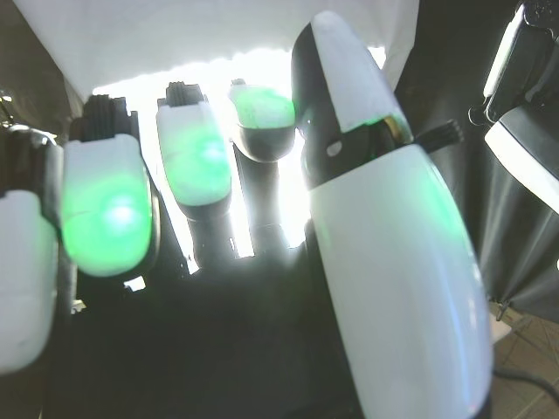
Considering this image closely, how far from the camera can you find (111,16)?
248 millimetres

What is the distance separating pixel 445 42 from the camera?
0.48 metres

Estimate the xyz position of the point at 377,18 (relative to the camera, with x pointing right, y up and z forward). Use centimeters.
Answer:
(14.9, 31.8, 41.4)

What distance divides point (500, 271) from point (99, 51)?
743 mm

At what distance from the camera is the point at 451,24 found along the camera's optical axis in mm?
465

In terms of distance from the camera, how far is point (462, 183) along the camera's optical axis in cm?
57.9

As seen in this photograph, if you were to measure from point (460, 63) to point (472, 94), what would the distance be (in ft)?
0.21

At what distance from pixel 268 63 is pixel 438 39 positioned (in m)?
0.34

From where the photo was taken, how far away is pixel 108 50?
26.3 centimetres

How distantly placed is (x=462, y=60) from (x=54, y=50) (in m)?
0.62

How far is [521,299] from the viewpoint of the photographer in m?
0.53

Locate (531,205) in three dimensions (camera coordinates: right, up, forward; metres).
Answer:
(0.477, 0.036, 0.505)

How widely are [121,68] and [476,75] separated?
0.59 metres

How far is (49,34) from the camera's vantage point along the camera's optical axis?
235mm

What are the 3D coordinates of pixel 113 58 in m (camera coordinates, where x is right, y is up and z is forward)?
(-0.168, 0.167, 0.269)

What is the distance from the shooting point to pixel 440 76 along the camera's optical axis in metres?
0.51

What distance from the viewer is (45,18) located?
227 mm

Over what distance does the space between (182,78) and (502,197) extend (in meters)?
0.61
